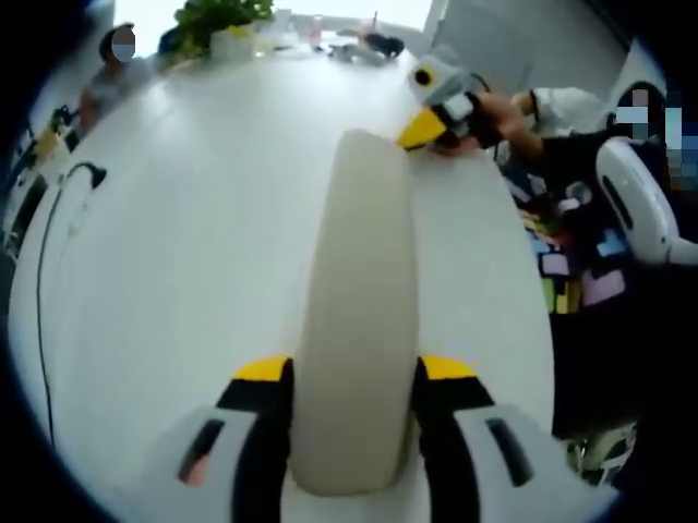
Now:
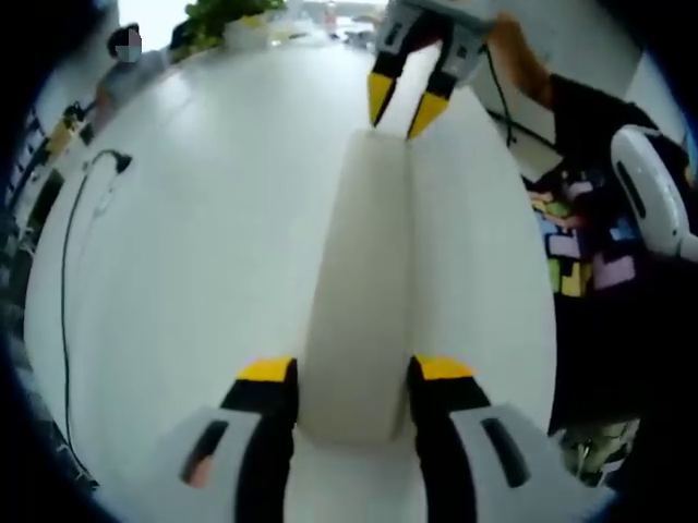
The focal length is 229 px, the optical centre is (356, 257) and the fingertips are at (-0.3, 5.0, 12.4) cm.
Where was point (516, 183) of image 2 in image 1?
[507, 199]
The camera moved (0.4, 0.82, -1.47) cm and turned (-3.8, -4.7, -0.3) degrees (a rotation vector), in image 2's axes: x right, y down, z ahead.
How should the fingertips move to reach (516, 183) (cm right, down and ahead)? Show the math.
Match in image 1: (507, 199)
Lens distortion: too large to triangulate
Depth by eye ≈ 22.0 cm
Right of the camera ≈ 19.8 cm
Down from the camera ≈ -9.2 cm
Offset = (right, down, depth) − fingertips = (19.8, -9.2, 22.0) − (-0.3, 5.0, 12.4) = (20.1, -14.2, 9.6) cm
If I closed now, would that point be between the fingertips? no
